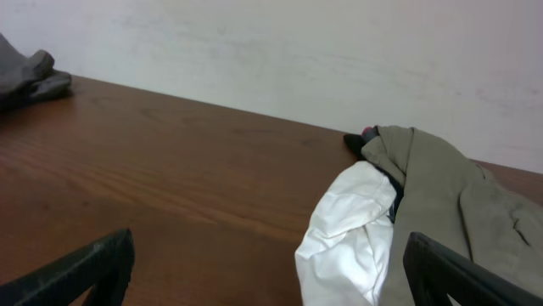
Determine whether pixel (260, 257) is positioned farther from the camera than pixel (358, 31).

No

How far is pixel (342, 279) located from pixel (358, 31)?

43.6 centimetres

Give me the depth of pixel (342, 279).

26.8 centimetres

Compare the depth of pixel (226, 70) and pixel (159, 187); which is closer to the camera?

Pixel (159, 187)

